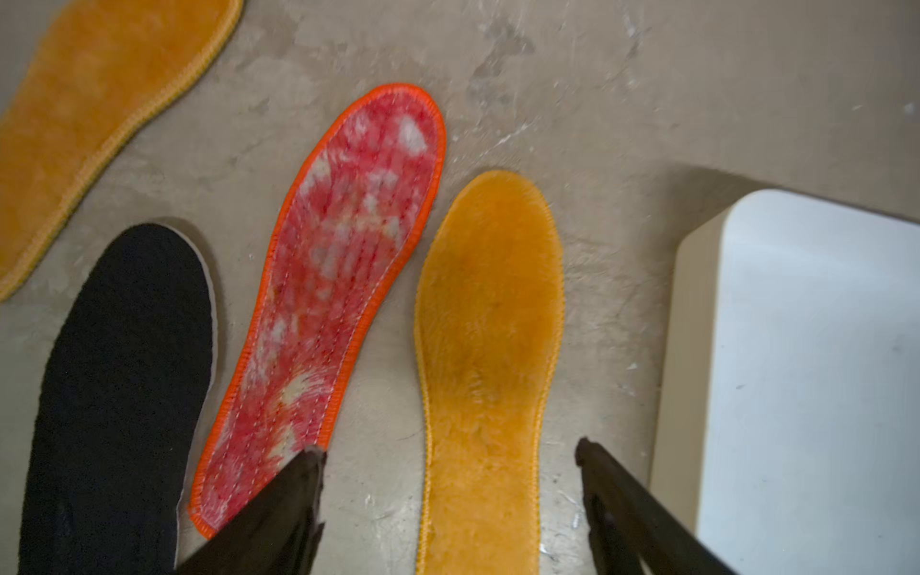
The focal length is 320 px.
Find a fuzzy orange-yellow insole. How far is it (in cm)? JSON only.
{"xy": [490, 286], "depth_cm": 17.3}
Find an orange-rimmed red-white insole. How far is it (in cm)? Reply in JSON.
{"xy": [356, 208], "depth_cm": 17.7}
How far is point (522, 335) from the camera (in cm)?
17.0
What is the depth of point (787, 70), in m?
0.212
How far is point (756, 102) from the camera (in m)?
0.207
